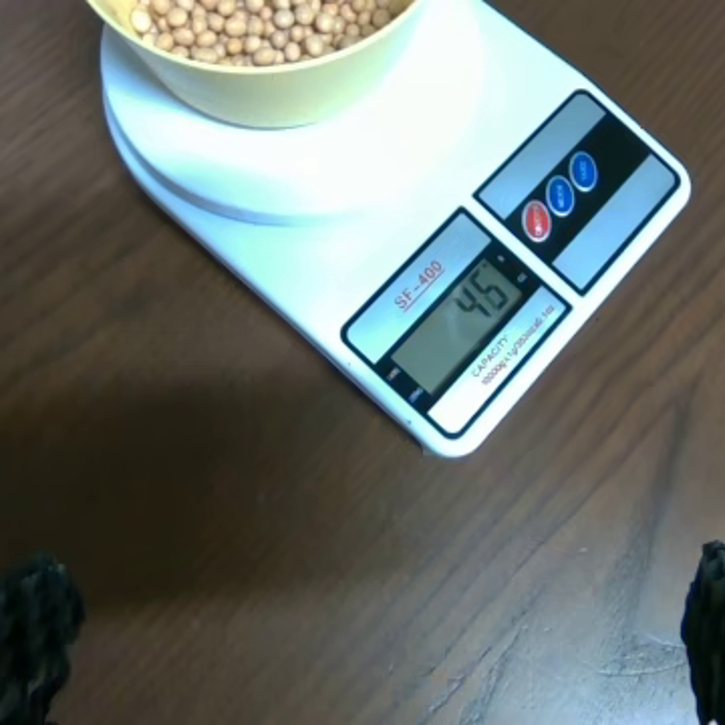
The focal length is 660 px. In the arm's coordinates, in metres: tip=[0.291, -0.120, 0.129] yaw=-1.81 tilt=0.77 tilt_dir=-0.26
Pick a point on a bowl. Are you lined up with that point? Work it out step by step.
Bowl: pixel (276, 97)
Spot straight below the gripper: (375, 583)
Gap right in the image ≈ -0.034 m
Gap up in the image ≈ 0.149 m
Image right, in the arm's axes = (cos(yaw), sin(yaw)) = (cos(-1.81), sin(-1.81)) = (-0.237, -0.972)
Image up, in the arm's axes = (-sin(yaw), cos(yaw)) = (0.972, -0.237)
Move = gap right · image right + gap up · image up = -0.034 · (-0.237, -0.972) + 0.149 · (0.972, -0.237) = (0.153, -0.002) m
New position = tip + move = (0.291, -0.120) + (0.153, -0.002) = (0.444, -0.122) m
Distance to move = √(0.153² + (-0.002)²) = 0.153 m
Lined up (within 0.02 m)? 0.153 ≥ 0.02, so no
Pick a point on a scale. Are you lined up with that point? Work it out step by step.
Scale: pixel (433, 222)
Spot straight below the gripper: (375, 583)
Gap right in the image ≈ 0.020 m
Gap up in the image ≈ 0.125 m
Image right, in the arm's axes = (cos(yaw), sin(yaw)) = (cos(-1.81), sin(-1.81)) = (-0.237, -0.972)
Image up, in the arm's axes = (-sin(yaw), cos(yaw)) = (0.972, -0.237)
Move = gap right · image right + gap up · image up = 0.020 · (-0.237, -0.972) + 0.125 · (0.972, -0.237) = (0.117, -0.049) m
New position = tip + move = (0.291, -0.120) + (0.117, -0.049) = (0.408, -0.169) m
Distance to move = √(0.117² + (-0.049)²) = 0.127 m
Lined up (within 0.02 m)? 0.127 ≥ 0.02, so no
